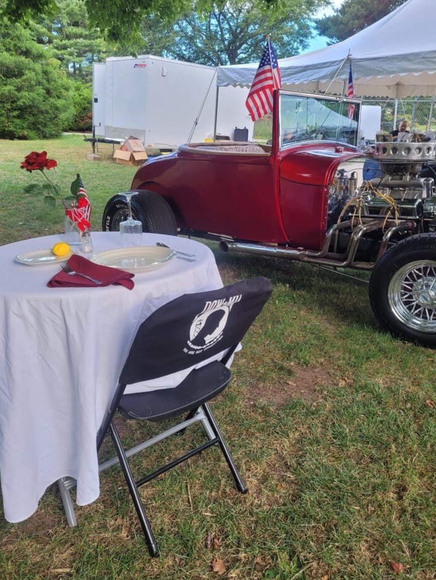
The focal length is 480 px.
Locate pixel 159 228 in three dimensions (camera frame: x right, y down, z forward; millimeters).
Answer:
(-556, -580, 4505)

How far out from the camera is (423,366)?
317 cm

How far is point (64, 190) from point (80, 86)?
17893 millimetres

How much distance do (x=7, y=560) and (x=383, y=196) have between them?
10.8ft

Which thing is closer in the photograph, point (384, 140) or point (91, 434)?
point (91, 434)

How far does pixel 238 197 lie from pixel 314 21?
32280 millimetres

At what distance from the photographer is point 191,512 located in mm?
2034

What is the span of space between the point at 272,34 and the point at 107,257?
30669 millimetres

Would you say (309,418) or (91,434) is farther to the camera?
(309,418)

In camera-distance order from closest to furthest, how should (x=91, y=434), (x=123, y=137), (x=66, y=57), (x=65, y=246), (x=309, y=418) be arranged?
1. (x=91, y=434)
2. (x=65, y=246)
3. (x=309, y=418)
4. (x=123, y=137)
5. (x=66, y=57)

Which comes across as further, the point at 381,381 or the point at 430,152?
the point at 430,152

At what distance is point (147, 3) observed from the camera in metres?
6.30

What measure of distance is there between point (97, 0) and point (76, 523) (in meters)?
5.99

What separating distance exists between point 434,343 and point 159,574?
7.77ft

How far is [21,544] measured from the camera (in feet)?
6.19

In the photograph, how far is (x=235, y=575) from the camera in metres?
1.76

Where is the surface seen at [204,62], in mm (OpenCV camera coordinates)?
(-929, -15385, 31960)

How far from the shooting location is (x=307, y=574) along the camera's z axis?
5.79ft

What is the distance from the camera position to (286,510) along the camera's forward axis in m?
2.04

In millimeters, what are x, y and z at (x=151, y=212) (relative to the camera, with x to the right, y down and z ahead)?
(-631, -738, 4528)

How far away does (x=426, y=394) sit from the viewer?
2.87m

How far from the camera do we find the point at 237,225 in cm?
441

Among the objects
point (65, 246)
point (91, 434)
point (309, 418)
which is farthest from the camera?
point (309, 418)
